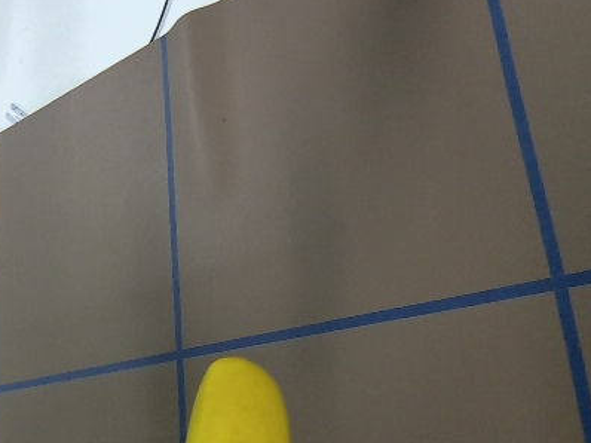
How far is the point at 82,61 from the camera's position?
1.148 meters

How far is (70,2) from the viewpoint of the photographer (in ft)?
3.950

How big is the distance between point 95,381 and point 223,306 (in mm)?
221

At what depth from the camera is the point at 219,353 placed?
70.9cm

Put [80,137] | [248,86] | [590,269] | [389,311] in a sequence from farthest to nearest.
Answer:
[80,137]
[248,86]
[389,311]
[590,269]

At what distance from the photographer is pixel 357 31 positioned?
0.676 metres

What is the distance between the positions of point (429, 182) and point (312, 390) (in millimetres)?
217

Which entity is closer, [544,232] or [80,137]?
[544,232]

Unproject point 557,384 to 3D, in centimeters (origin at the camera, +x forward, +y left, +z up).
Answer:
(51.6, -19.0, -11.8)

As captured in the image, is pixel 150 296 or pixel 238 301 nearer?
pixel 238 301

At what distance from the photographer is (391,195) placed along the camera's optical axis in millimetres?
623

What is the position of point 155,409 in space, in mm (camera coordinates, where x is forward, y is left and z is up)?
(751, 156, -208)

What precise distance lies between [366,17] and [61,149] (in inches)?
19.50

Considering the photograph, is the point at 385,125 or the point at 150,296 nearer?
the point at 385,125

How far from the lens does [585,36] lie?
0.548 metres

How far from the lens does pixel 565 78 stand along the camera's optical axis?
0.551 metres

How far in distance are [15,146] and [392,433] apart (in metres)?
0.736

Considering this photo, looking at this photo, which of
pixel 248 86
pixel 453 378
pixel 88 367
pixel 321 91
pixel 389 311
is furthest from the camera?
pixel 88 367

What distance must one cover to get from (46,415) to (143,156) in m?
0.358

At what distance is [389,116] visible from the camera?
25.14 inches

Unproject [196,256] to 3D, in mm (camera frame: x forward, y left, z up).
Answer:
(755, 110, -39)

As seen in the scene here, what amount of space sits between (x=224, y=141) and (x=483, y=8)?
11.86 inches

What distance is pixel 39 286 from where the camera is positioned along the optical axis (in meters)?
0.923
